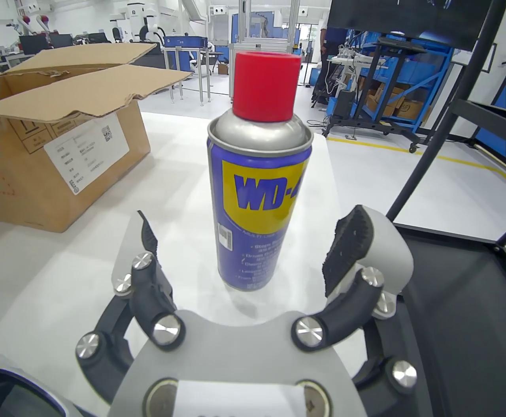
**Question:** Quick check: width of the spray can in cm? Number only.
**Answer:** 5.6

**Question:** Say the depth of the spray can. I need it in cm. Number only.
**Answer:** 9.4

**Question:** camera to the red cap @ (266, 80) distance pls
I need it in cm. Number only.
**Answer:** 8.3

